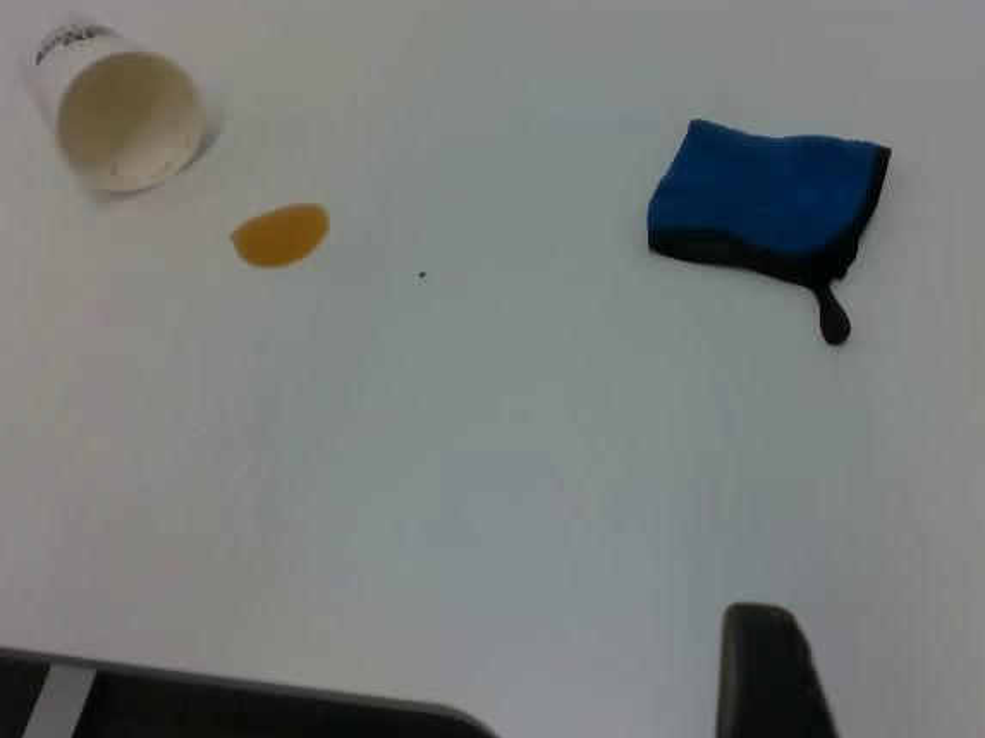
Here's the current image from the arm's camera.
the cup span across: 3 inches
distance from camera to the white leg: 23 inches
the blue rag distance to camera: 23 inches
